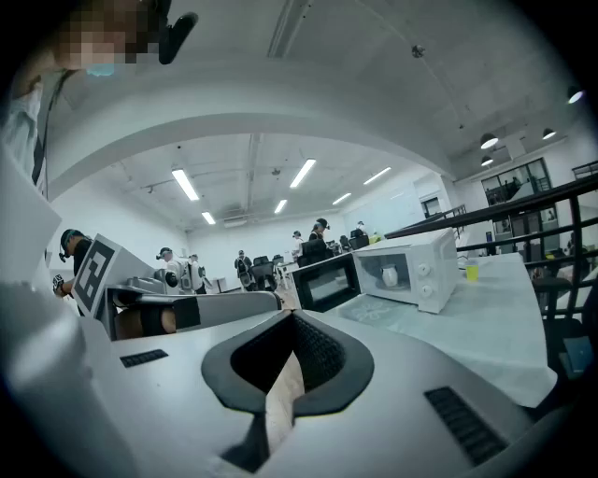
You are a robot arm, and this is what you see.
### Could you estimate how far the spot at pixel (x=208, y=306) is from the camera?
8 cm.

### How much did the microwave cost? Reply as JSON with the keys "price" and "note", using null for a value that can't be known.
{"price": null, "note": "The photo does not show what the microwave cost."}

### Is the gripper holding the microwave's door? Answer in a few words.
No, it isn't holding the door.

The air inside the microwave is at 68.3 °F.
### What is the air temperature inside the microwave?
The air inside the microwave is at 68.3 °F.

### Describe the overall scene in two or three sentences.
A fisheye view shows a large, bright room with white walls and long ceiling lights, where several people are standing in the background. On the right, a white microwave with its door open sits on a pale-covered table, with a white container inside it and a small yellow object nearby. Grey and black gripper parts fill the foreground.

